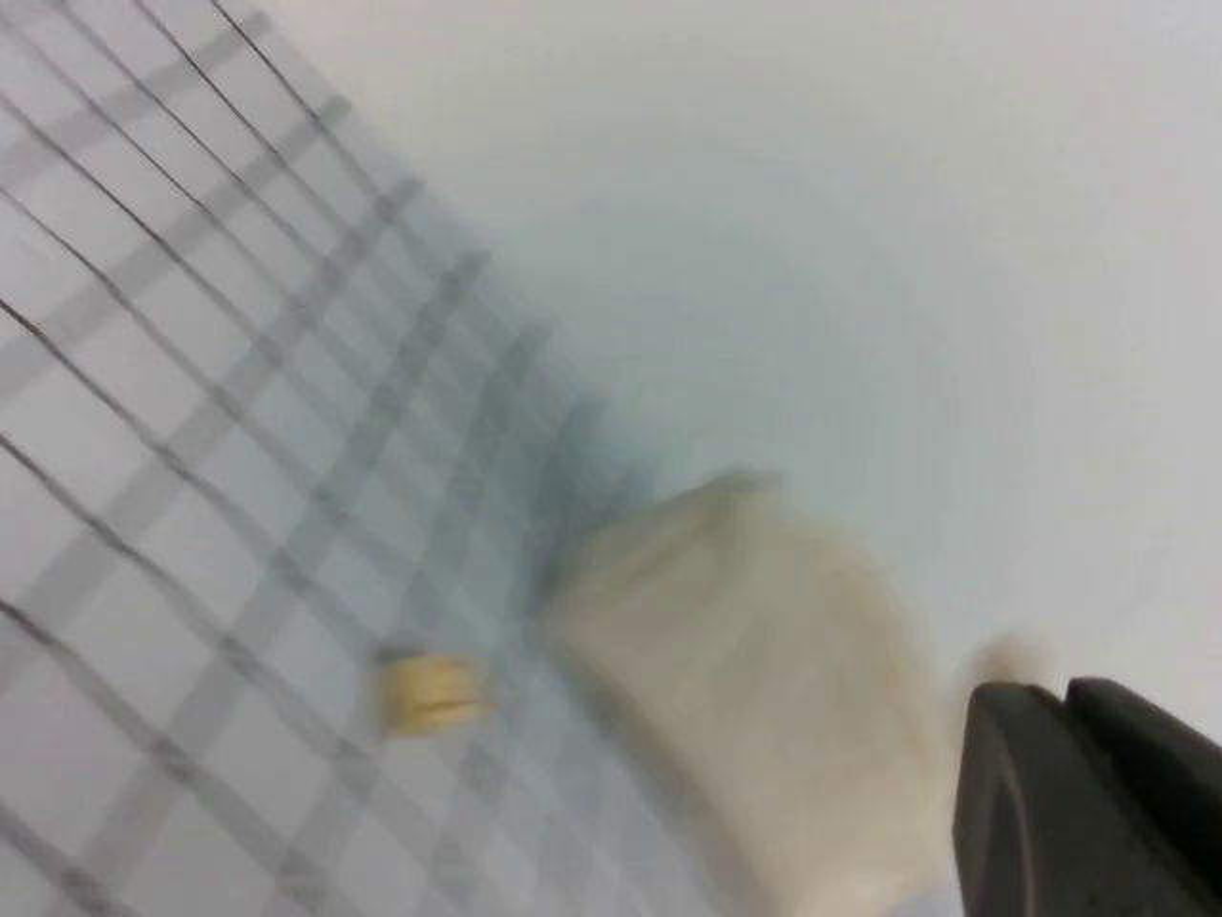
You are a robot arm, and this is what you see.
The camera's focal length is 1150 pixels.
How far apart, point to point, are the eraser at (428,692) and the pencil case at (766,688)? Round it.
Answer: 16 centimeters
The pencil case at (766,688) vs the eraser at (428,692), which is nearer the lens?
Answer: The eraser
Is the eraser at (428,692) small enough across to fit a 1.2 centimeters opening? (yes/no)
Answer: No
